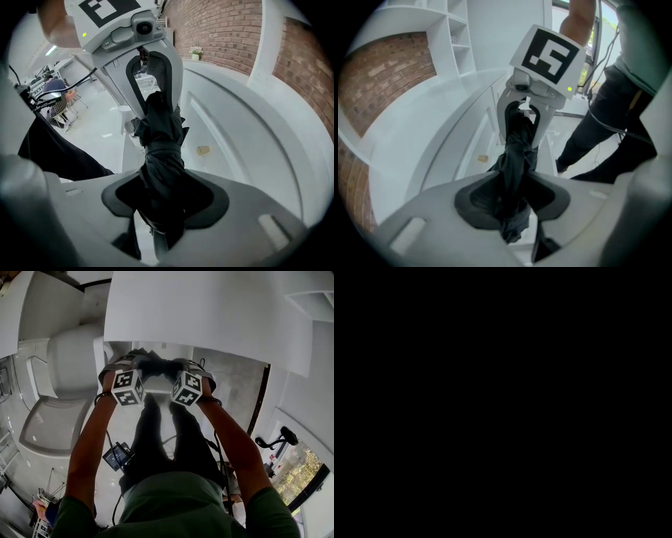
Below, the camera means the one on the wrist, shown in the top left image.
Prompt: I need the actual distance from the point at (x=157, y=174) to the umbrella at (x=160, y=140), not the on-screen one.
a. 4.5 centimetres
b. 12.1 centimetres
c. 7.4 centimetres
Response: a

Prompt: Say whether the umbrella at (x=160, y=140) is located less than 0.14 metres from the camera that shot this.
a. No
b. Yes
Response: b

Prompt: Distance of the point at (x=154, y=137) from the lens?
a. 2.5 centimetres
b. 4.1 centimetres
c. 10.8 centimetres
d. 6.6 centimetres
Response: c

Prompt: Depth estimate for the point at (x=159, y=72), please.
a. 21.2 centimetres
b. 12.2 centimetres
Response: b

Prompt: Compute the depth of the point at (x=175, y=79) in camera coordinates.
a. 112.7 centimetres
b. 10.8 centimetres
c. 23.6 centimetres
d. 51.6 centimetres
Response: b

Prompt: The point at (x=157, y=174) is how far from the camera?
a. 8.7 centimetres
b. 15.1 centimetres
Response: a

